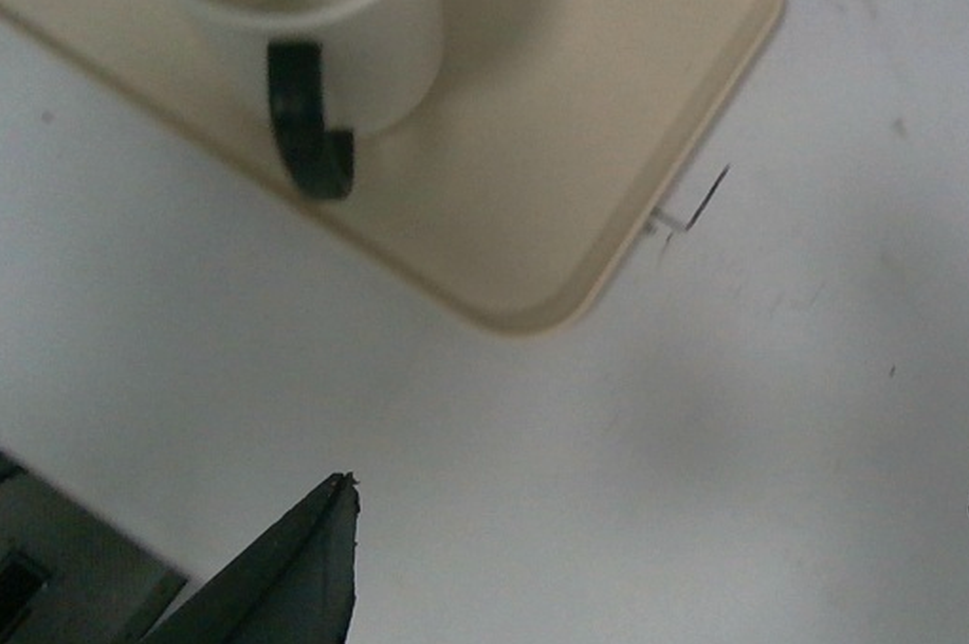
Input: Suppose the right side of the image were blacked out. Would the handle be hidden?
Output: no
Input: The handle never gets reached by a sideways scan starting at the image centre if the scan goes which way, right or left?
Output: right
